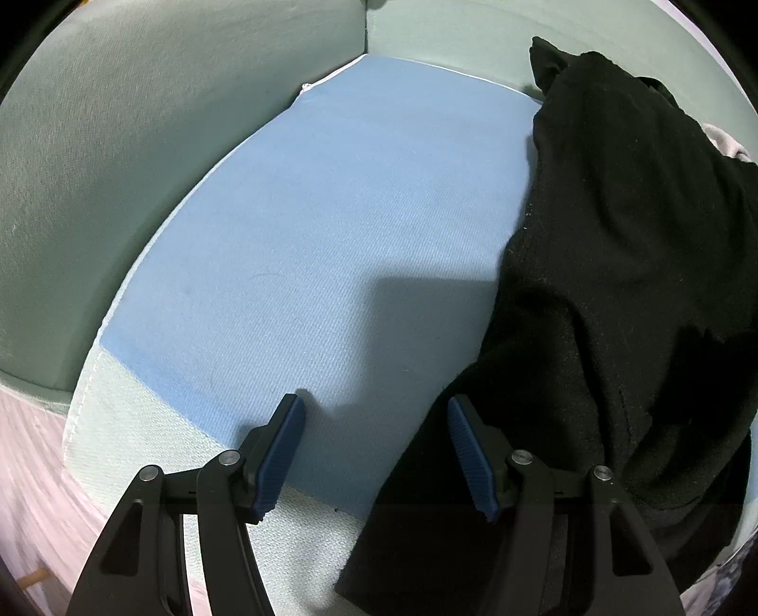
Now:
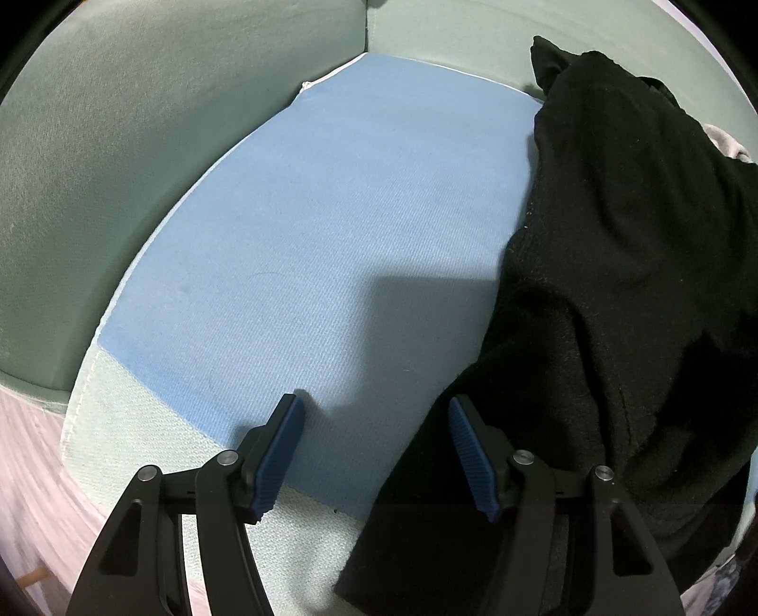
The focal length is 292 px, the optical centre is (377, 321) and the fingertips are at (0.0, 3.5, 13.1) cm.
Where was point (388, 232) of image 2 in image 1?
[388, 233]
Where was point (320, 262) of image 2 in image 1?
[321, 264]
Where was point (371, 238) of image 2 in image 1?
[371, 239]
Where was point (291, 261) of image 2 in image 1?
[291, 262]
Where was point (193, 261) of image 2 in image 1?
[194, 263]
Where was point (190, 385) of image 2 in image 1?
[191, 385]
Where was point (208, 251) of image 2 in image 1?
[209, 252]
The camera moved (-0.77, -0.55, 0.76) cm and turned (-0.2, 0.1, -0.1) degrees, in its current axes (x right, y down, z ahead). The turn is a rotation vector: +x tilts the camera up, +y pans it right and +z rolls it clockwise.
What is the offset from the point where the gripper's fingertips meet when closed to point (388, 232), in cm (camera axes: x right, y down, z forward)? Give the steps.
Same point in image 1: (388, 233)
Lens distortion: small
With the camera's turn undone = (388, 233) rotated by (0.2, -0.1, 0.1) degrees = (388, 232)
Shift in x = 388 - 388 = 0 px, too small to triangulate
Depth by eye ≈ 16.1 cm
Right of the camera ≈ 0.6 cm
Down from the camera ≈ -5.1 cm
From the fingertips = (right, down, depth) - fingertips = (0.6, -5.1, 16.1) - (0.0, 3.5, 13.1) = (0.6, -8.6, 3.0) cm
Is that point where the fingertips would close? no
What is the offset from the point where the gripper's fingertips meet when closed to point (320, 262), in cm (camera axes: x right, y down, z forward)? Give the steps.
Same point in image 1: (321, 264)
Lens distortion: too large to triangulate
Depth by eye ≈ 15.3 cm
Right of the camera ≈ -3.1 cm
Down from the camera ≈ -3.2 cm
From the fingertips = (right, down, depth) - fingertips = (-3.1, -3.2, 15.3) - (0.0, 3.5, 13.1) = (-3.1, -6.7, 2.2) cm
Is that point where the fingertips would close? no
